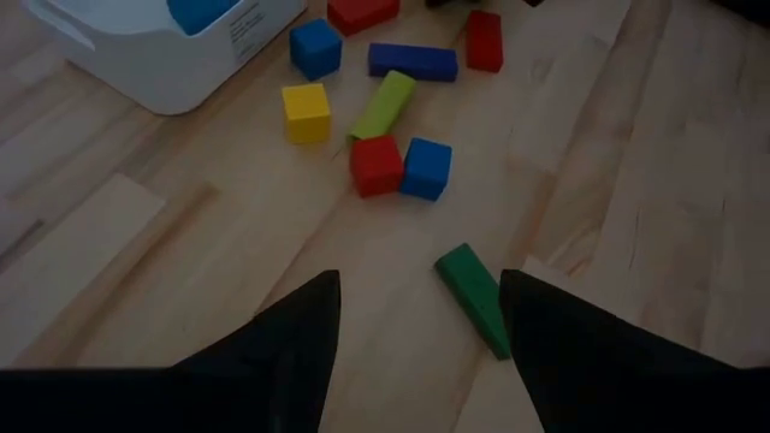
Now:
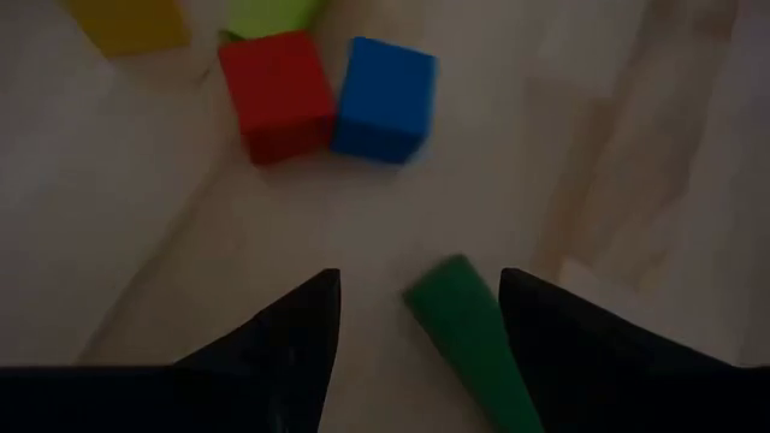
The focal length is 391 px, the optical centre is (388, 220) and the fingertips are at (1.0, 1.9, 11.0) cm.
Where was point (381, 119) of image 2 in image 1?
[426, 175]
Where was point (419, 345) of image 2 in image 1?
[443, 292]
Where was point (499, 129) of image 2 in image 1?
[488, 185]
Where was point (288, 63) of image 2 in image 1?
[383, 149]
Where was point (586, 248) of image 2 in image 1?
[541, 251]
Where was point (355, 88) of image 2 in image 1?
[413, 160]
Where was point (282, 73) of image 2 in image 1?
[380, 154]
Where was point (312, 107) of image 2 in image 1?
[393, 168]
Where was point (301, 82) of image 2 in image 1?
[389, 157]
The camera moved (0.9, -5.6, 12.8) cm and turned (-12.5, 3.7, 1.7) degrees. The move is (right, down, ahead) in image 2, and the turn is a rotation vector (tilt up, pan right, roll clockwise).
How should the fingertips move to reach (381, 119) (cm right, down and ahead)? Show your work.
Same point in image 1: (426, 175)
Lens distortion: small
Corrected for the turn = (426, 175) rotated by (12.5, -3.7, -1.7) degrees = (399, 84)
Disparity in y = 84 − 119 = -35 px
Pixels from centre = 84 − 220 = -136 px
Depth = (focal length × move down − pixels from centre × move ahead) ÷ disparity = (391 × (-5.6) − (-136) × 12.8) ÷ (-35) = (-2189.6 − (-1740.8)) ÷ (-35) = -448.8 ÷ (-35) = 12.8 cm
Right of the camera = (x − centre x) × depth ÷ focal length = (381 − 388) × 12.8 ÷ 391 = -0.2 cm
Down from the camera = (y − centre y) × depth ÷ focal length = (119 − 220) × 12.8 ÷ 391 = -3.3 cm
Offset = (right, down, depth) − fingertips = (-0.2, -3.3, 12.8) − (1.0, 1.9, 11.0) = (-1.2, -5.2, 1.8) cm
Is that point where the fingertips would close? no
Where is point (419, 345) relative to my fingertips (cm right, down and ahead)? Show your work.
Same point in image 1: (443, 292)
Lens distortion: small
Corrected for the turn = (443, 292) rotated by (12.5, -3.7, -1.7) degrees = (418, 204)
Disparity in y = 204 − 345 = -141 px
Pixels from centre = 204 − 220 = -16 px
Depth = (focal length × move down − pixels from centre × move ahead) ÷ disparity = (391 × (-5.6) − (-16) × 12.8) ÷ (-141) = (-2189.6 − (-204.8)) ÷ (-141) = -1984.8 ÷ (-141) = 14.1 cm
Right of the camera = (x − centre x) × depth ÷ focal length = (419 − 388) × 14.1 ÷ 391 = 1.1 cm
Down from the camera = (y − centre y) × depth ÷ focal length = (345 − 220) × 14.1 ÷ 391 = 4.5 cm
Offset = (right, down, depth) − fingertips = (1.1, 4.5, 14.1) − (1.0, 1.9, 11.0) = (0.1, 2.6, 3.1) cm
Is that point where the fingertips would close? no
